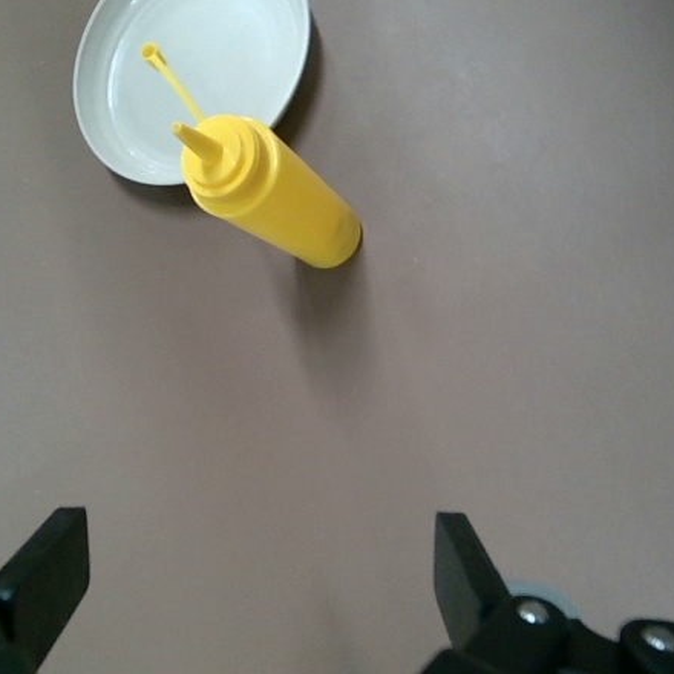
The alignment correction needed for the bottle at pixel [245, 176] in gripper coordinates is 14 mm left and 105 mm up.
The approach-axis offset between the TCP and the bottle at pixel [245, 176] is 104 mm.
